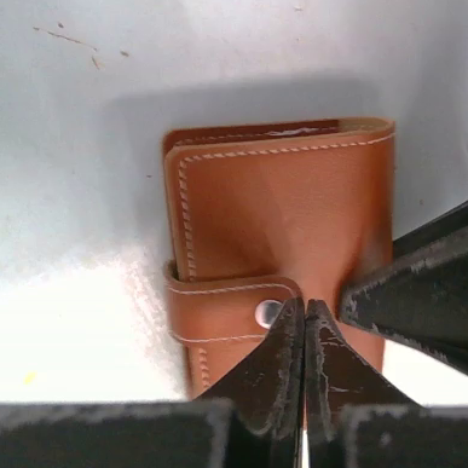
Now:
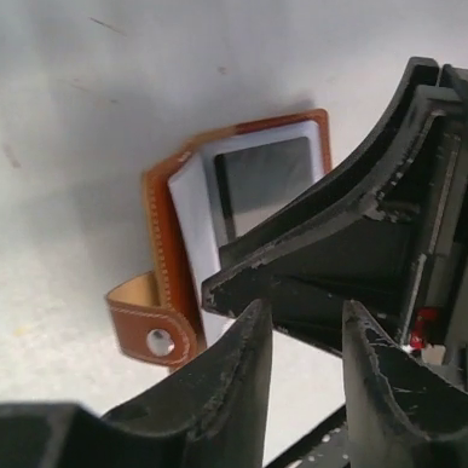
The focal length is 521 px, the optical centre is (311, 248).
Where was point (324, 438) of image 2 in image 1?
out of view
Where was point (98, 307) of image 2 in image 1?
[133, 347]
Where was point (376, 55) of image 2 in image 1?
out of view
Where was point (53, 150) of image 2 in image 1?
[37, 137]
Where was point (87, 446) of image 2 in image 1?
on the gripper
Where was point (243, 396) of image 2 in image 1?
on the gripper
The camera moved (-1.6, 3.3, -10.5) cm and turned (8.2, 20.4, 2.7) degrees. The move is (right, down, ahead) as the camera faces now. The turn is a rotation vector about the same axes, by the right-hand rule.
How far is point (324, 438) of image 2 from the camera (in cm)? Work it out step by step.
Same point in image 1: out of view, so can't triangulate
Depth ≈ 38.1 cm
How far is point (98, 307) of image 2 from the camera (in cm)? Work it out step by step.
Same point in image 1: (133, 347)
Lens distortion: small
Without the rotation = (133, 347) rotated by (-8.2, -20.4, -2.7) degrees = (-122, 476)
Disparity in x = -122 - 98 = -220 px
Pixels from centre = -122 - 311 = -433 px
Depth = (focal length × move right - pixels from centre × move ahead) / disparity = (521 × (-1.6) - (-433) × (-10.5)) / (-220) = (-833.6 - 4546.5) / (-220) = -5380.1 / (-220) = 24.5 cm
